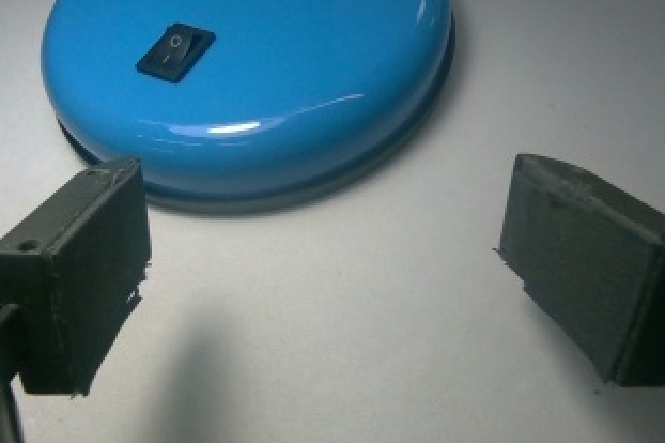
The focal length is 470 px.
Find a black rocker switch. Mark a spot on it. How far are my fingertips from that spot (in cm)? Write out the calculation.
Where the fingertips would meet: pixel (328, 221), depth: about 11.2 cm
Black rocker switch: pixel (174, 50), depth: about 13.6 cm
Forward = object depth - fingertip depth = 13.6 - 11.2 = 2.4 cm
Right of the fingertips: about -4.3 cm
Down from the fingertips: about -4.9 cm
Total distance = sqrt(forward^2 + right^2 + down^2) = sqrt(2.4^2 + (-4.3)^2 + (-4.9)^2) = 6.9 cm
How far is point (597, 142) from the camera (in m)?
0.134
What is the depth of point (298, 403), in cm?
10.7
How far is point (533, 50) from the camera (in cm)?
15.5
